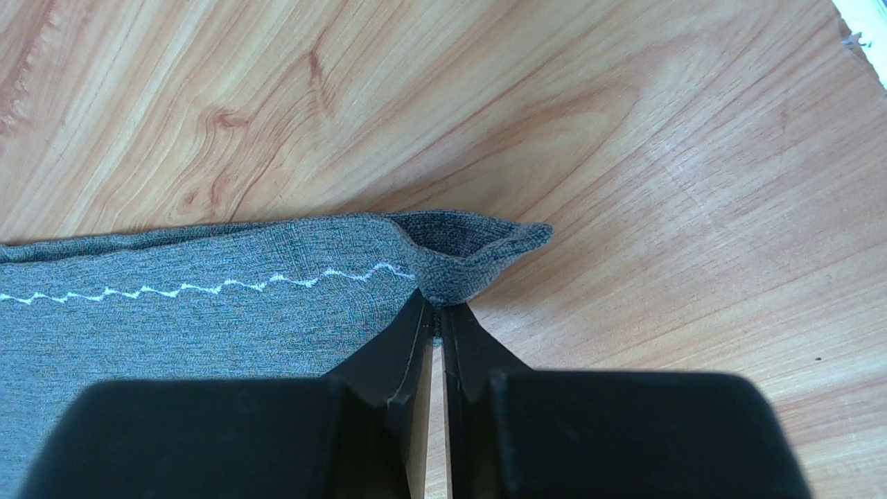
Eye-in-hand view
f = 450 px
- From the tips of the fingers, how far is it to the cloth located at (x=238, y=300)?
- About 8.1cm.
